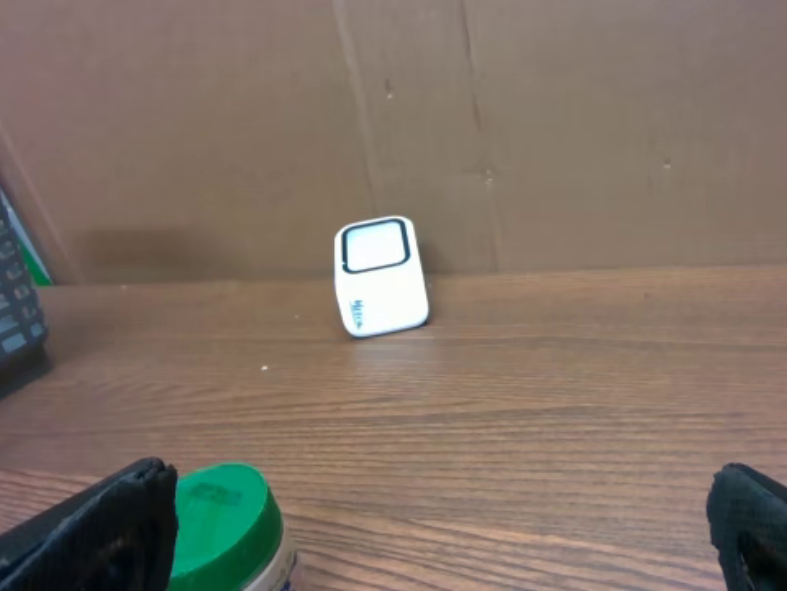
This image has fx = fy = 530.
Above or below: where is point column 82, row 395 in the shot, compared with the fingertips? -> Point column 82, row 395 appears above the fingertips in the shot.
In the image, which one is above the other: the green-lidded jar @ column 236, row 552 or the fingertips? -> The fingertips appear above the green-lidded jar @ column 236, row 552 in the image.
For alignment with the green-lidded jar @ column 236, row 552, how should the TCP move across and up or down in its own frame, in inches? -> Move the gripper 3.7 in left and 4.8 in down.
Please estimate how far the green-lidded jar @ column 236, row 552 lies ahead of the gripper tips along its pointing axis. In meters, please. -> Approx. 0.086 m.
